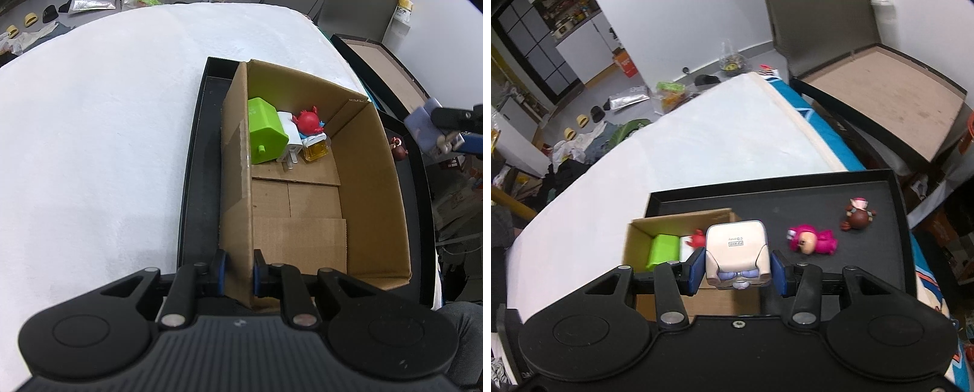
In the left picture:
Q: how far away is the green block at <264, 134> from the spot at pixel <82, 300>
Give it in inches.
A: around 7 in
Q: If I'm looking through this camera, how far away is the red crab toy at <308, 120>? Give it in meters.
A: around 0.23 m
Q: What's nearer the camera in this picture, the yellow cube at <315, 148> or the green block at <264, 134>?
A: the green block
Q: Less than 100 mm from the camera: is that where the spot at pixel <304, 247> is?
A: no
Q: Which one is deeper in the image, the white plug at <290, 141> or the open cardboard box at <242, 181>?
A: the white plug
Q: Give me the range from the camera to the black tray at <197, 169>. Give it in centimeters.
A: around 23 cm
